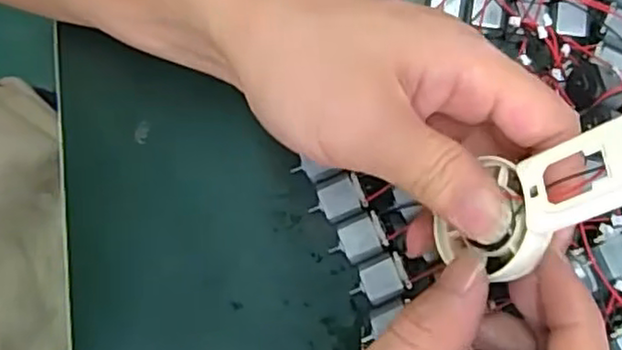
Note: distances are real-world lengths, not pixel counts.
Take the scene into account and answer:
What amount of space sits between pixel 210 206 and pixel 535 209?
0.556 ft

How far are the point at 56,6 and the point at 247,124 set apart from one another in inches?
3.71

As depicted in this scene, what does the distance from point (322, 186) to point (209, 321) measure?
7.8cm

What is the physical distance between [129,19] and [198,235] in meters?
0.108

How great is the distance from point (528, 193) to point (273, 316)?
15.1 centimetres

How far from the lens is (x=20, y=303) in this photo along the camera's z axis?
0.371 meters

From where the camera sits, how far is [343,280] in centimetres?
30.8

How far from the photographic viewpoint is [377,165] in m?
0.205

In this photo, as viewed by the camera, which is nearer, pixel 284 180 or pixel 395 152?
pixel 395 152

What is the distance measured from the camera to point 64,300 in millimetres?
404

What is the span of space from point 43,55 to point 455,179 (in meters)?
0.523

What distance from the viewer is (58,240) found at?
40.7 centimetres

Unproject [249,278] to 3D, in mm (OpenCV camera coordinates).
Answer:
(-26, 45, 315)

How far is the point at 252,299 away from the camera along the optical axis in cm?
31.4

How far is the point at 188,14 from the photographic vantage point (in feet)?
0.745

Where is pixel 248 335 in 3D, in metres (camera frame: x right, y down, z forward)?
(-0.025, 0.069, 0.311)

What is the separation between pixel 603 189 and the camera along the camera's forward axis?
0.583 ft

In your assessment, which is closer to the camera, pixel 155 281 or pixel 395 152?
pixel 395 152

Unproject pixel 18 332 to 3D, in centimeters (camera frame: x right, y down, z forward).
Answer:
(-14.1, 7.5, 36.8)

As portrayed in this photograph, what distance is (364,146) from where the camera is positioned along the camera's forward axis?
7.90 inches

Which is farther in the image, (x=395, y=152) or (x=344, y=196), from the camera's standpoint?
(x=344, y=196)
